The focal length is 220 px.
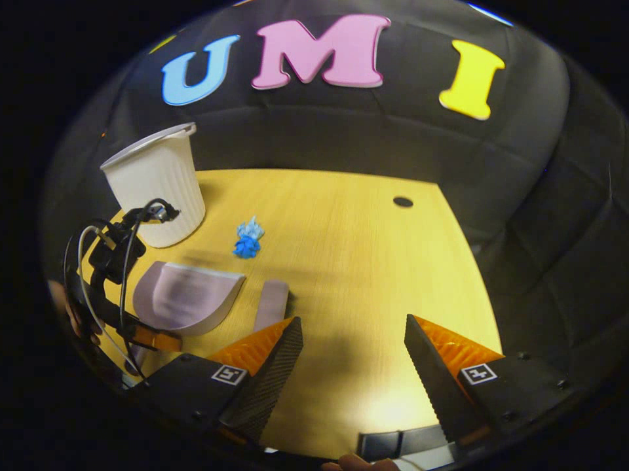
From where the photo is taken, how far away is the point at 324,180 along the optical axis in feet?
1.903

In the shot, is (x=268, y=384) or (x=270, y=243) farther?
(x=270, y=243)

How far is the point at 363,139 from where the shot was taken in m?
0.486

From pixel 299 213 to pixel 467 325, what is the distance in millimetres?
426

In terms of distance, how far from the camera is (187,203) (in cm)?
37.8

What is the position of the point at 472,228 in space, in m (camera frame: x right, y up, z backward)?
(0.571, 0.033, -0.608)

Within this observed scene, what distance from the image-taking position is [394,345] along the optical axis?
24.6cm

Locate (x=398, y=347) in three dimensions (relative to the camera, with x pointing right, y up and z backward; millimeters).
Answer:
(114, -183, -243)

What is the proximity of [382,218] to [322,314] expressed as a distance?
282mm

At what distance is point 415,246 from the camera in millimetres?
391

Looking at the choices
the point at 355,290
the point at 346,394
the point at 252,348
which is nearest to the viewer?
the point at 252,348

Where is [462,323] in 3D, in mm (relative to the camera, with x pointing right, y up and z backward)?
(240, -170, -256)

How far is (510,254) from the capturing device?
1.578ft

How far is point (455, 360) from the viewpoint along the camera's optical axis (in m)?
0.070

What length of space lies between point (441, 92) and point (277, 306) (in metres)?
0.625

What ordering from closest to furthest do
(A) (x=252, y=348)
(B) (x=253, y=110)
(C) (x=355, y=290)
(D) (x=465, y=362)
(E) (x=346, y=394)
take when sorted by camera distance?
(D) (x=465, y=362), (A) (x=252, y=348), (E) (x=346, y=394), (C) (x=355, y=290), (B) (x=253, y=110)

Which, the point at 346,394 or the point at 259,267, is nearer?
the point at 346,394

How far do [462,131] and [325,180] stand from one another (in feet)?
1.401

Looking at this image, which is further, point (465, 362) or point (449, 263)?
point (449, 263)

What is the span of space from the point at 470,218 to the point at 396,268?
0.479 metres

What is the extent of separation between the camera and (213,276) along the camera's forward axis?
1.108 ft

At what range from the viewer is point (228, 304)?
0.957ft

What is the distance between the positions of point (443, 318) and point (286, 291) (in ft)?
0.840
